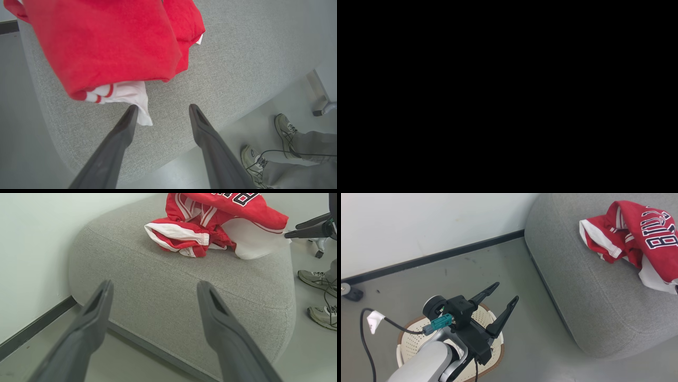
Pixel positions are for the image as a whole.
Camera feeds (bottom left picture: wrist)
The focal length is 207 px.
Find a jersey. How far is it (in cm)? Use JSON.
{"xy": [237, 202], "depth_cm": 39.4}
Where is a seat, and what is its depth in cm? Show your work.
Location: (180, 300)
Edges: (75, 236), (291, 333)
Apparent size = sqrt((291 - 75)^2 + (333 - 236)^2) = 237 px
True size ≈ 55.5 cm
Depth = focal length * true size / apparent size = 207 * 55.5 / 237 = 48.5 cm
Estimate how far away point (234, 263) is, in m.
0.47
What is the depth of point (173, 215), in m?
0.47
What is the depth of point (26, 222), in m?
0.44
